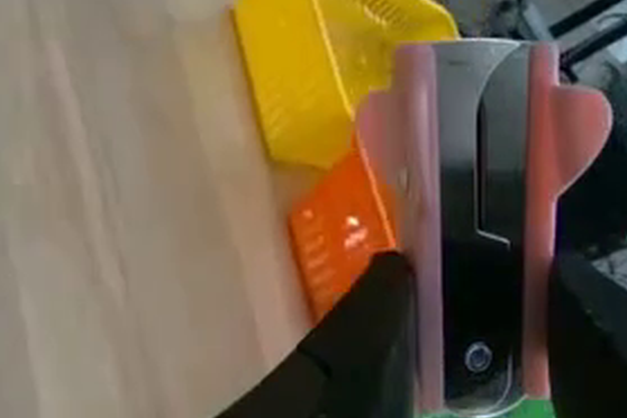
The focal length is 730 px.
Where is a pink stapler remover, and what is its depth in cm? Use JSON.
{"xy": [482, 135], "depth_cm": 9.8}
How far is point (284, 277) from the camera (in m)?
0.31
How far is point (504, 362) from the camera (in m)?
0.10
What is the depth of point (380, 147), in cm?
10.5
